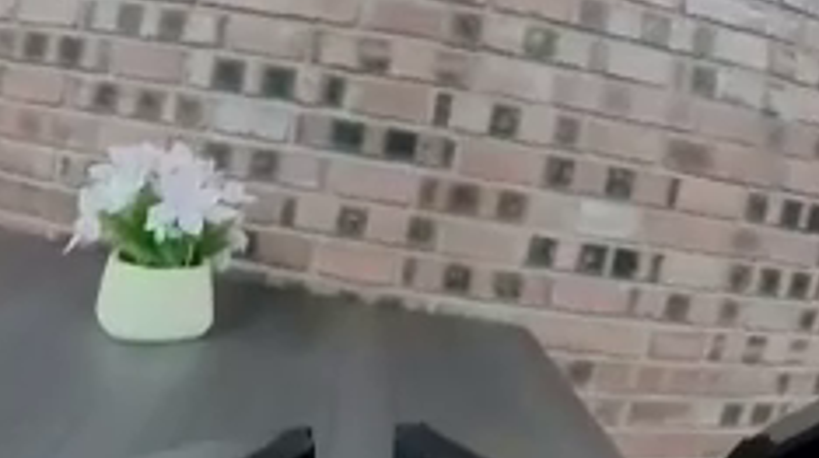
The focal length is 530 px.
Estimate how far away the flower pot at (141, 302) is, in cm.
54.9
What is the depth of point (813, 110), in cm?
72.9
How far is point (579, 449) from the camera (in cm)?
43.0
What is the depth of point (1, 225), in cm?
75.0
